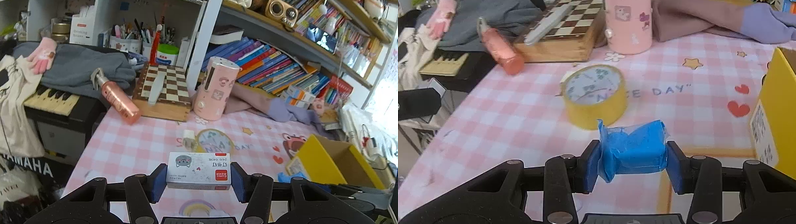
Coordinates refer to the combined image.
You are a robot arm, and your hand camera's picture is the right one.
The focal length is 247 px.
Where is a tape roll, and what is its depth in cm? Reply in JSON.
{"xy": [594, 96], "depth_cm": 29.6}
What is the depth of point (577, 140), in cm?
29.2
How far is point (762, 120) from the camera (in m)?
0.243
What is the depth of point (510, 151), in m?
0.278
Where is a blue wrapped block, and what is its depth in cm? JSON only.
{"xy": [635, 148], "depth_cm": 12.1}
